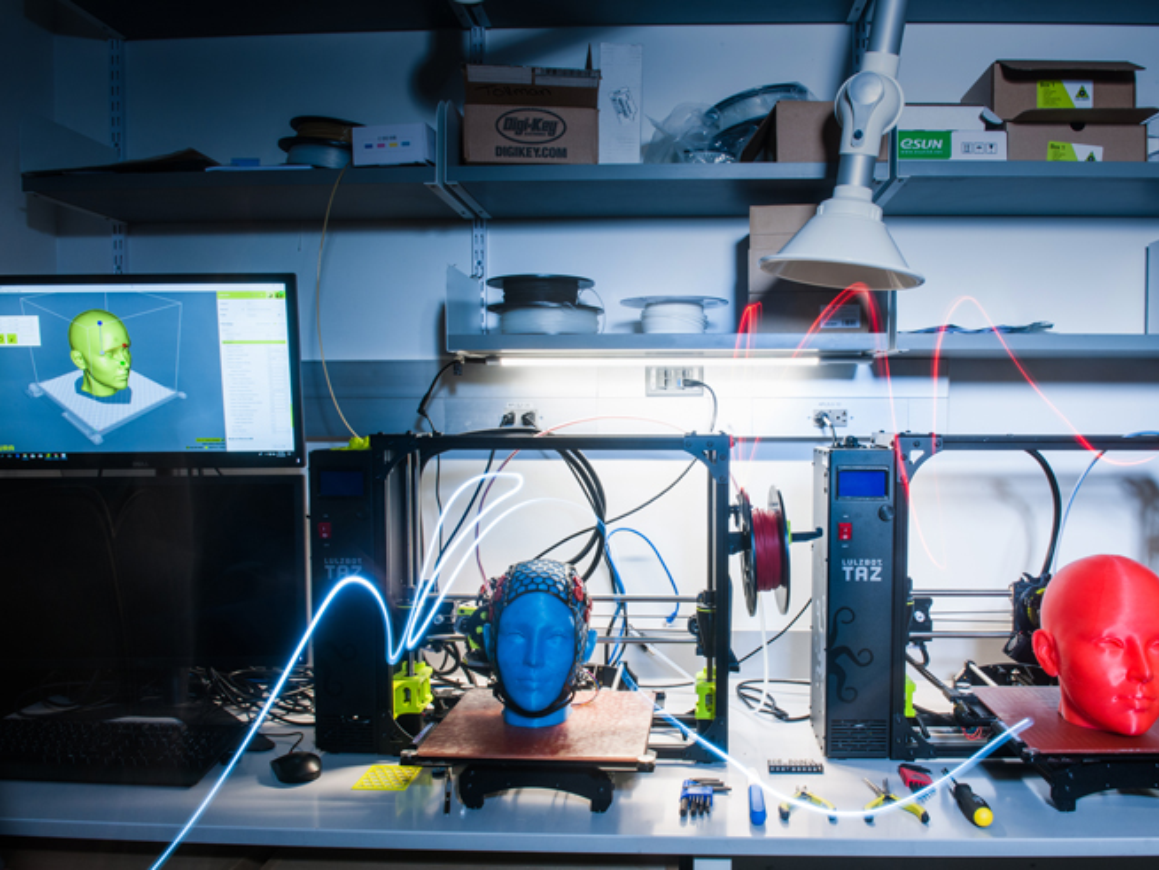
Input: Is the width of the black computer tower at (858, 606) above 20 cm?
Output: No
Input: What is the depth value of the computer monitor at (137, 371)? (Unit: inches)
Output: 48.3 in
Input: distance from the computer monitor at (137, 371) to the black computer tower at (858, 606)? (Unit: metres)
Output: 1.256 m
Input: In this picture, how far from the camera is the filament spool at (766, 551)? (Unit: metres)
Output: 1.105 m
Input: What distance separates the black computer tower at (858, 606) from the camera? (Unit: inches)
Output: 43.1 in
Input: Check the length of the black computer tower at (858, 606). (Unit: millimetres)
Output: 471 mm
